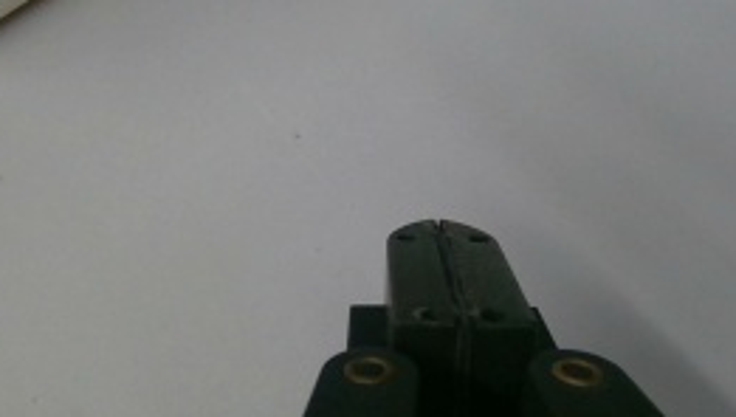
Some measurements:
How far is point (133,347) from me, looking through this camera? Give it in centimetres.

Its depth is about 16.2 centimetres.

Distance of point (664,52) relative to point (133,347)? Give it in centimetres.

My estimate is 16.1 centimetres.

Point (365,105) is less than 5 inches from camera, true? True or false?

false

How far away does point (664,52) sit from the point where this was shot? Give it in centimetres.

16.2 centimetres from the camera.

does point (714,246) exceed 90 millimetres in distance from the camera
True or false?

true

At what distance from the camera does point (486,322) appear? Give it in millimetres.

Around 74 millimetres.

